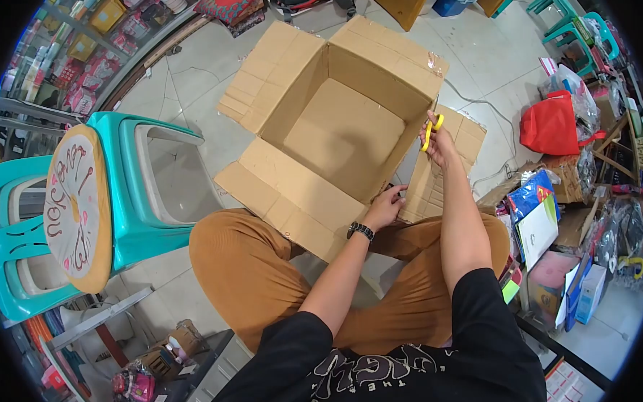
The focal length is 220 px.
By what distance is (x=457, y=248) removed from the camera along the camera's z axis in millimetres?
290

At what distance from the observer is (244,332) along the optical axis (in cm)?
32.0

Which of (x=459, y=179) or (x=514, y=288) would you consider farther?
(x=514, y=288)

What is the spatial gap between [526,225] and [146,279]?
65.71 inches

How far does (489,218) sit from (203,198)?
0.894 m

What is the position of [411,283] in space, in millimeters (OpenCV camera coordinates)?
(182, 167, 401)

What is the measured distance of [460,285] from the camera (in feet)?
0.837

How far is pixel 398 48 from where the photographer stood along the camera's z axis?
503 mm

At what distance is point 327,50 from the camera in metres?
0.545

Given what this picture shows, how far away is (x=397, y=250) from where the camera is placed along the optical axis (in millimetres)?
523

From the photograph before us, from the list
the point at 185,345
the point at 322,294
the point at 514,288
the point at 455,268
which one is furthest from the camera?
the point at 185,345

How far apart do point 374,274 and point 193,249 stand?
62.7cm

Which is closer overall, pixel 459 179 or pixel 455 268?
pixel 455 268

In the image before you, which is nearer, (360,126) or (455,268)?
(455,268)

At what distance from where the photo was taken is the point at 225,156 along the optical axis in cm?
76.4

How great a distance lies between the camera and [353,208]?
52.5cm

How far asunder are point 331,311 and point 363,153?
1.790 feet

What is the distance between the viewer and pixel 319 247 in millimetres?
455

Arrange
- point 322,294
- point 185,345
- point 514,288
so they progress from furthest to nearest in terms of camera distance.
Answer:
point 185,345, point 514,288, point 322,294

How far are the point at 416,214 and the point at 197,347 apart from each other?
41.22 inches

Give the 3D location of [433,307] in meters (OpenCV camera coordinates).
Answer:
(0.205, 0.197, 0.338)

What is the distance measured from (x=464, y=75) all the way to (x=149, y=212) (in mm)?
1215

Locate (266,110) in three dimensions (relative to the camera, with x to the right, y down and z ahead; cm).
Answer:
(-14.2, -23.1, 52.4)
